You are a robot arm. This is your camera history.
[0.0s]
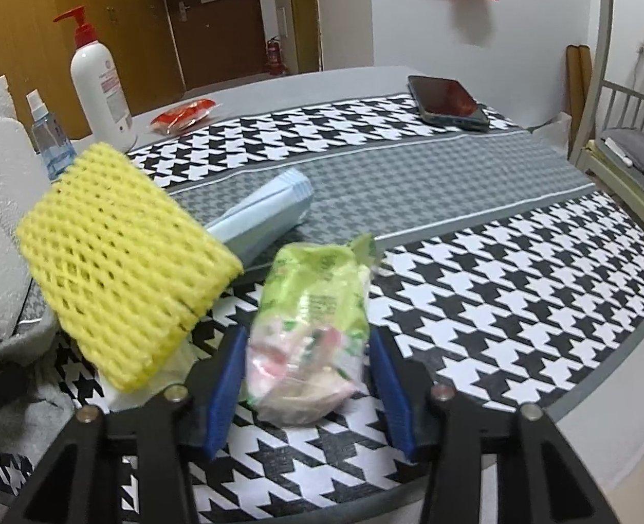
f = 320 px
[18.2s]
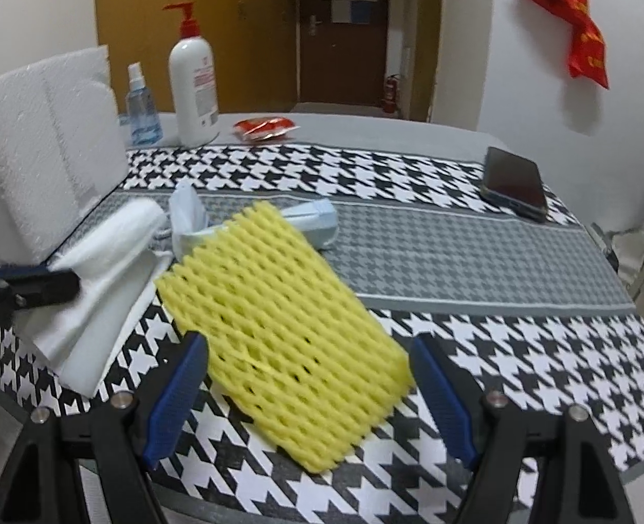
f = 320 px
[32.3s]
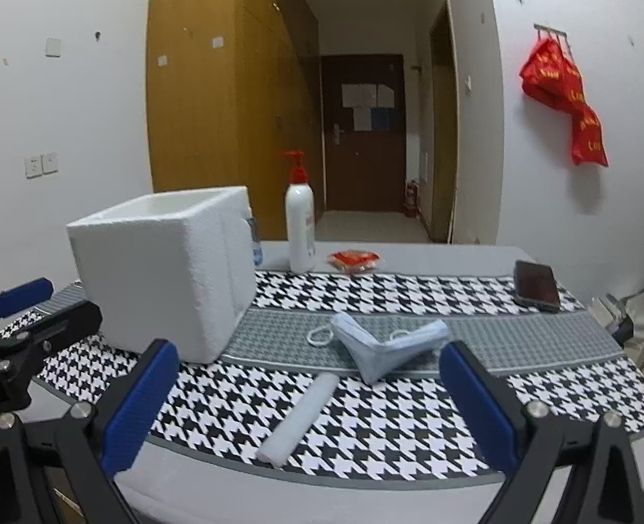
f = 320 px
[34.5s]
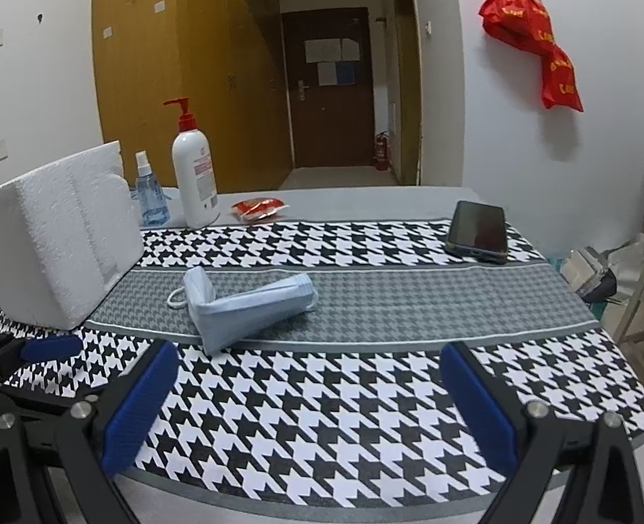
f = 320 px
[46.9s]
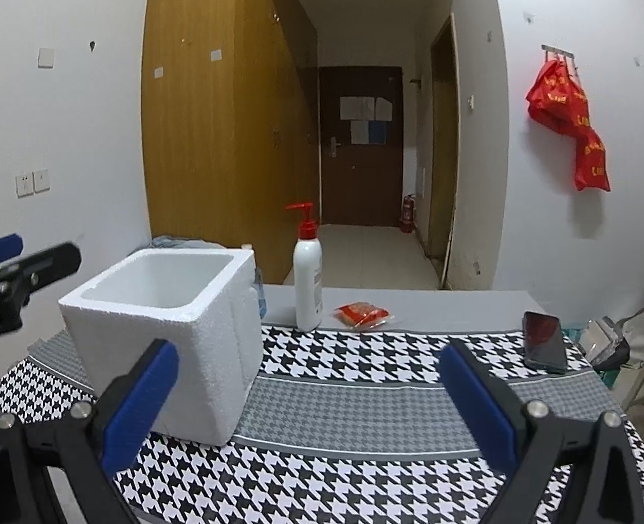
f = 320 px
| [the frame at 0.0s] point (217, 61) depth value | 299 cm |
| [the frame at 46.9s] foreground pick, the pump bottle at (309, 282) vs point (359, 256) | The pump bottle at (309, 282) |
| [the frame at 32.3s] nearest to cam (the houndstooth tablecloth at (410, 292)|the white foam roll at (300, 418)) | The white foam roll |
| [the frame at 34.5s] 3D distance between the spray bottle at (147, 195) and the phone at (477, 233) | 50 cm |
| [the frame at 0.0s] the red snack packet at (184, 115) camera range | 31 cm |
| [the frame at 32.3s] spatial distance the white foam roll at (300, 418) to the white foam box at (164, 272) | 18 cm |
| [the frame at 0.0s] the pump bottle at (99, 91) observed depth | 24 cm |
